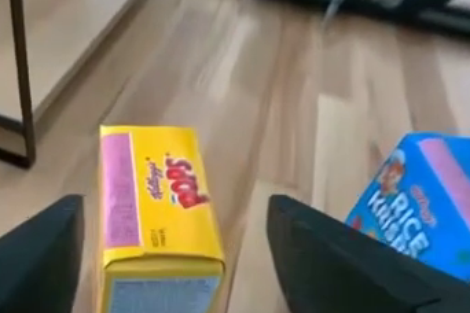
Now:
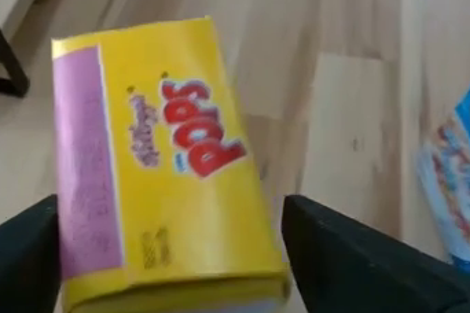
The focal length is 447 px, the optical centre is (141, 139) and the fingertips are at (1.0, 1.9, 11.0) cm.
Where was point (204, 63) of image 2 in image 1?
[189, 152]
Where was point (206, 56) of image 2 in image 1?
[191, 148]
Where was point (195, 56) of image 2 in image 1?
[185, 147]
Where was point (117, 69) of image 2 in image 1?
[140, 147]
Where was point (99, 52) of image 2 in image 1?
[130, 136]
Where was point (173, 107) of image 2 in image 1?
[171, 171]
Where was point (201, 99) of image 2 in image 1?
[187, 170]
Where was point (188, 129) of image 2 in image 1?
[179, 183]
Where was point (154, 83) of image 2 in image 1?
[161, 157]
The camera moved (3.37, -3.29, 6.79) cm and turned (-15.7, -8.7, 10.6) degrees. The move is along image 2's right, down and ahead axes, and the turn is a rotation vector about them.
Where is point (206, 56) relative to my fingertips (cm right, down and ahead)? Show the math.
Same point in image 1: (191, 148)
Lens distortion: small
With the camera's turn undone = (191, 148) rotated by (15.7, 8.7, -10.6) degrees = (254, 5)
Parallax in y = 5 - 56 = -51 px
Pixels from centre = 5 - 139 = -134 px
Depth = (focal length * move down - pixels from centre * move ahead) / parallax = (447 * (-3.29) - (-134) * 6.79) / (-51) = (-1470.63 - (-909.86)) / (-51) = -560.77 / (-51) = 11.0 cm
Right of the camera = (x - centre x) * depth / focal length = (206 - 141) * 11.0 / 447 = 1.6 cm
Down from the camera = (y - centre y) * depth / focal length = (56 - 139) * 11.0 / 447 = -2.0 cm
Offset = (right, down, depth) - fingertips = (1.6, -2.0, 11.0) - (1.0, 1.9, 11.0) = (0.6, -3.9, 0.0) cm
Between the fingers? no
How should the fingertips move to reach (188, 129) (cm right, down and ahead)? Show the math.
Same point in image 1: (179, 183)
Lens distortion: small
With the camera's turn undone = (179, 183) rotated by (15.7, 8.7, -10.6) degrees = (246, 45)
Parallax in y = 45 - 129 = -84 px
Pixels from centre = 45 - 139 = -94 px
Depth = (focal length * move down - pixels from centre * move ahead) / parallax = (447 * (-3.29) - (-94) * 6.79) / (-84) = (-1470.63 - (-638.26)) / (-84) = -832.37 / (-84) = 9.9 cm
Right of the camera = (x - centre x) * depth / focal length = (188 - 141) * 9.9 / 447 = 1.0 cm
Down from the camera = (y - centre y) * depth / focal length = (129 - 139) * 9.9 / 447 = -0.2 cm
Offset = (right, down, depth) - fingertips = (1.0, -0.2, 9.9) - (1.0, 1.9, 11.0) = (0.0, -2.1, -1.1) cm
Between the fingers? no
